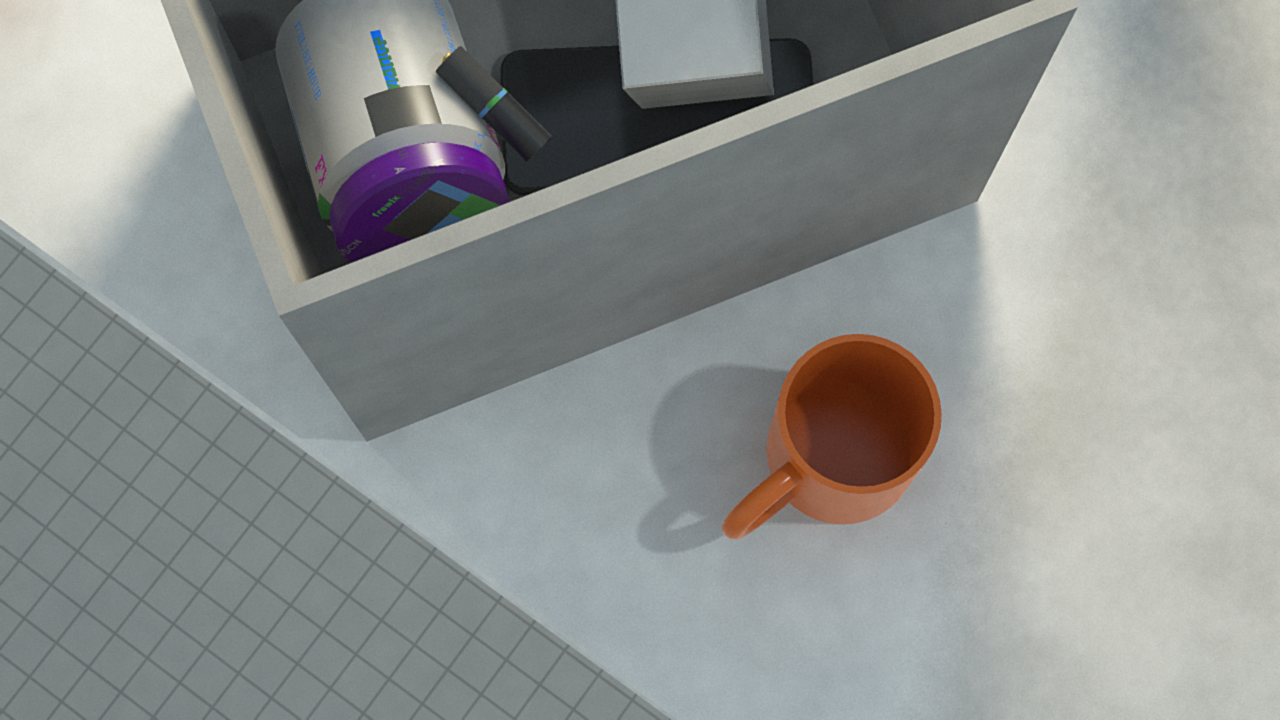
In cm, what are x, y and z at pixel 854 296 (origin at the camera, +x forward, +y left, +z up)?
(90.9, -9.8, 2.9)

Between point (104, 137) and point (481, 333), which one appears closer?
point (481, 333)

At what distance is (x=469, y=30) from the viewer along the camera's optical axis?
0.94 meters

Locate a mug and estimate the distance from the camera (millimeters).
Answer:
(845,434), 890 millimeters

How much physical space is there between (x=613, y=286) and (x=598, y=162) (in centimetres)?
11.8

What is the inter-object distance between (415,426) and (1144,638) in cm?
33.5

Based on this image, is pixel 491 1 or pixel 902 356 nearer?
pixel 902 356

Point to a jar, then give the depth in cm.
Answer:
(385,121), 75.7 cm

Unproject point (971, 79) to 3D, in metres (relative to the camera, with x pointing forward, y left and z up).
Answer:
(0.738, -0.122, 0.104)

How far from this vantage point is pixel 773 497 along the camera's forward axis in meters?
0.82

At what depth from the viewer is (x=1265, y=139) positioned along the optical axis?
0.93 meters

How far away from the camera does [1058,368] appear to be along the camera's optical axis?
90.1cm

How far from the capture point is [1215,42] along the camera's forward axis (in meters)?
0.94

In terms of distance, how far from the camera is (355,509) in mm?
1659

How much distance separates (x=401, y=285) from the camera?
27.64 inches

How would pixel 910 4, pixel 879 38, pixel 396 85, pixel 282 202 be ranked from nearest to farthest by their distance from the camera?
pixel 396 85
pixel 282 202
pixel 910 4
pixel 879 38

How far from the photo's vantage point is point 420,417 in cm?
89.1

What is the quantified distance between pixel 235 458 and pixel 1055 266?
3.057 ft

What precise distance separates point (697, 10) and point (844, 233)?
117 mm
